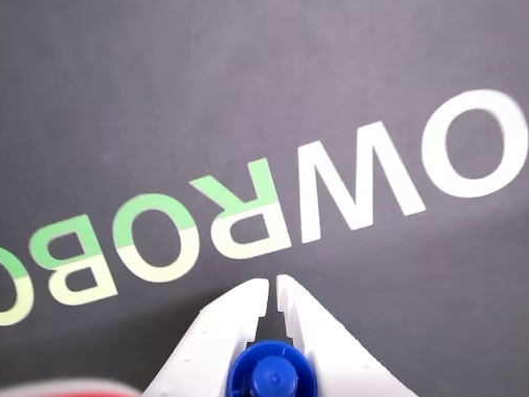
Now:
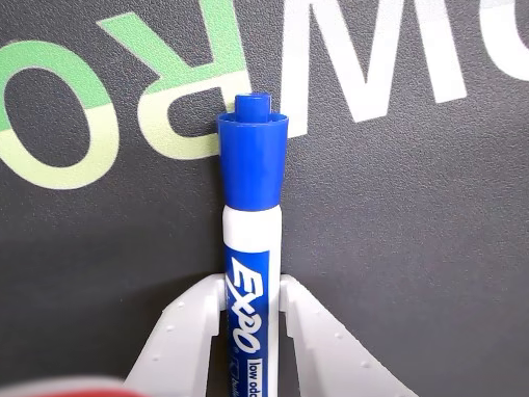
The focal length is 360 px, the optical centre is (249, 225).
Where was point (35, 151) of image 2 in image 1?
[146, 258]
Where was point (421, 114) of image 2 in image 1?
[396, 222]
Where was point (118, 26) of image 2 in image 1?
[202, 183]
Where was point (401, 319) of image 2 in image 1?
[412, 376]
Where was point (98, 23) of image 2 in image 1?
[190, 182]
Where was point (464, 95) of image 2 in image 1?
[424, 209]
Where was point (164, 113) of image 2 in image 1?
[228, 230]
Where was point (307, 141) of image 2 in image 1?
[321, 243]
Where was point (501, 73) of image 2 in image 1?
[447, 194]
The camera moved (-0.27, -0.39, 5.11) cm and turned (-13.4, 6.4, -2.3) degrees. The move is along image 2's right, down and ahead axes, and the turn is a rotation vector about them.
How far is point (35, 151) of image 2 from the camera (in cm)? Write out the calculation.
In image 1: (146, 258)
Lens distortion: small
Corrected for the turn = (146, 258) rotated by (13.4, -6.4, 2.3) degrees = (100, 168)
Parallax in x = 100 − 35 = 65 px
Pixels from centre = 100 − 249 = -149 px
Depth = (focal length × move right − pixels from centre × move ahead) ÷ parallax = (360 × (-0.27) − (-149) × 5.11) ÷ 65 = (-97.2 − (-761.39)) ÷ 65 = 664.19 ÷ 65 = 10.2 cm
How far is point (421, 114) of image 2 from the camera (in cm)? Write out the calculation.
In image 1: (396, 222)
Lens distortion: small
Corrected for the turn = (396, 222) rotated by (13.4, -6.4, 2.3) degrees = (356, 143)
Parallax in x = 356 − 421 = -65 px
Pixels from centre = 356 − 249 = 107 px
Depth = (focal length × move right − pixels from centre × move ahead) ÷ parallax = (360 × (-0.27) − 107 × 5.11) ÷ (-65) = (-97.2 − 546.77) ÷ (-65) = -643.97 ÷ (-65) = 9.9 cm
